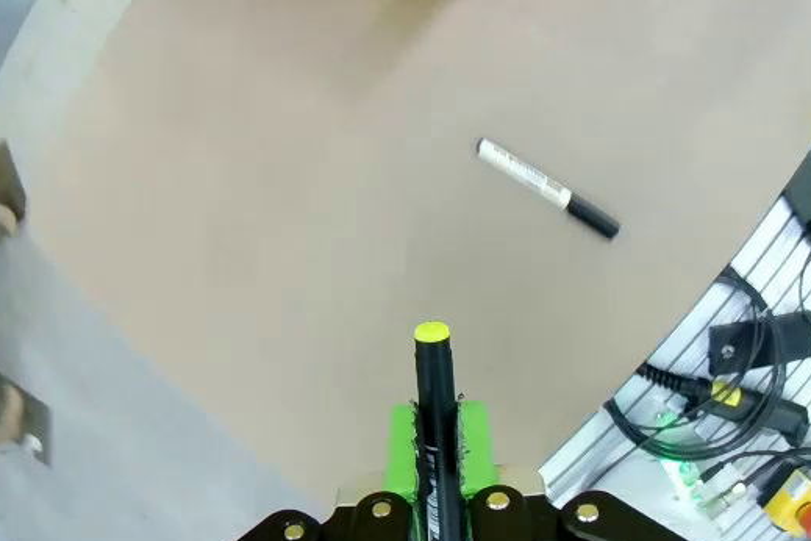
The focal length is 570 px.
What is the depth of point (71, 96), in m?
1.472
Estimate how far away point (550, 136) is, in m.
0.452
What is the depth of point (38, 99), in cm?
149.5
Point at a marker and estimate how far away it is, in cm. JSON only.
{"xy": [560, 196], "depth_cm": 45.7}
